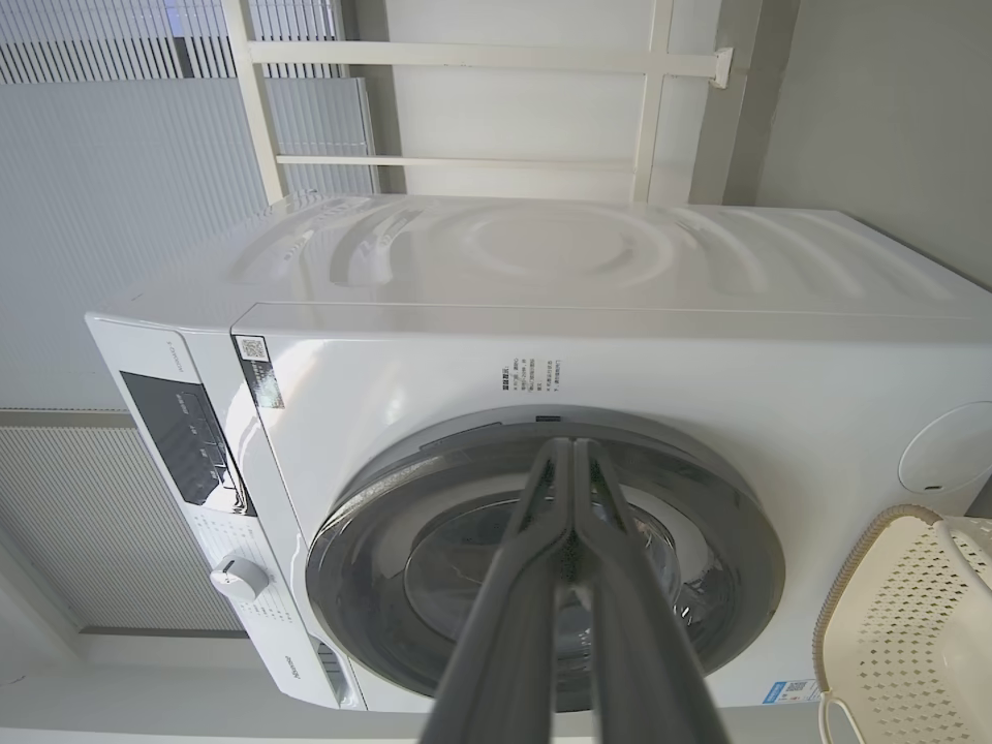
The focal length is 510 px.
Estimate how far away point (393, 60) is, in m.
0.87
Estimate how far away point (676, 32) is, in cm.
92.8
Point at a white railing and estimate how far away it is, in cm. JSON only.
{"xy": [652, 63], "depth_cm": 89.6}
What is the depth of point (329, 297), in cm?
39.8
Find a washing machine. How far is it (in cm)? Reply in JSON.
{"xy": [358, 358], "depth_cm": 36.0}
